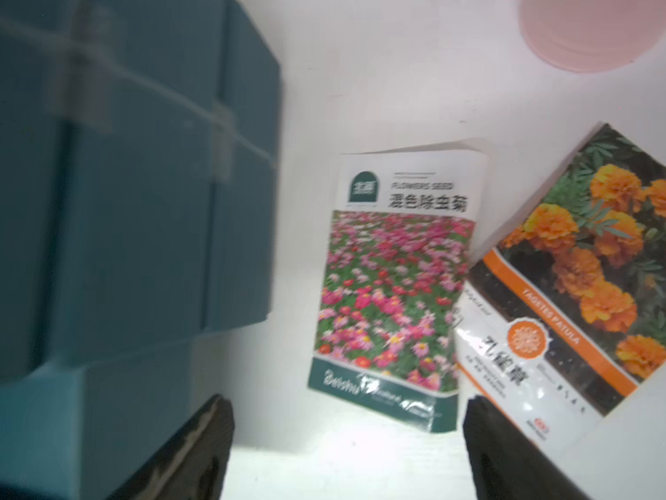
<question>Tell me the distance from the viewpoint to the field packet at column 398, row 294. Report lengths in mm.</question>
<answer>203 millimeters.</answer>
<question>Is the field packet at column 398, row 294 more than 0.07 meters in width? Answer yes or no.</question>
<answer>Yes.</answer>
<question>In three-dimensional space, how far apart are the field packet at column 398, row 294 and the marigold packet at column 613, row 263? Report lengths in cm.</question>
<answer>13 centimeters.</answer>
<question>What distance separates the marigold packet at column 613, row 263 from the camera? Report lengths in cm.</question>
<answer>18 centimeters.</answer>
